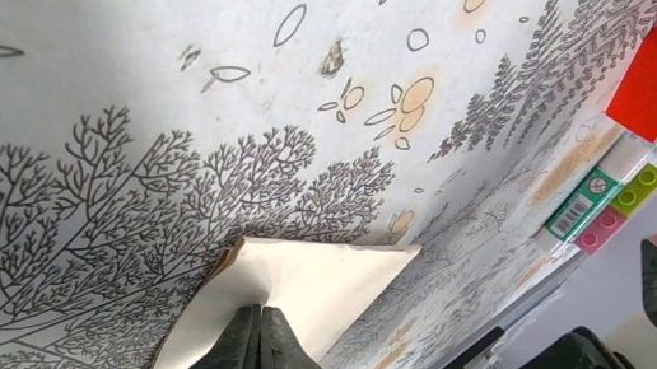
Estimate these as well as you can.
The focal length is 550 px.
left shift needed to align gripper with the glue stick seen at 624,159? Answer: no
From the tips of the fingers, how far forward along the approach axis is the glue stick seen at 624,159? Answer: I'd say 0.162 m.
